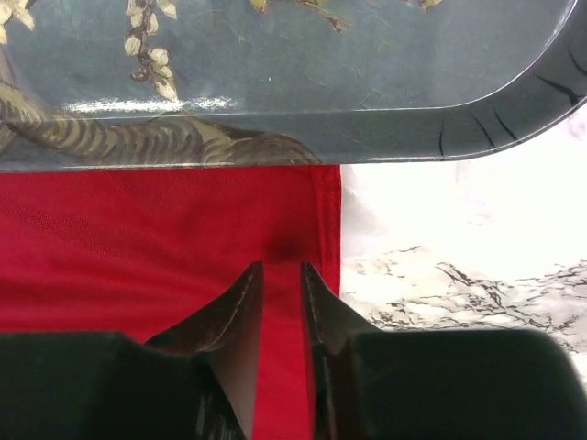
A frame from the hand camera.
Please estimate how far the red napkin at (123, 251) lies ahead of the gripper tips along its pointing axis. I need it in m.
0.010 meters

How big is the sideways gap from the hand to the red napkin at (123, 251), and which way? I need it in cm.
6.9 centimeters to the left

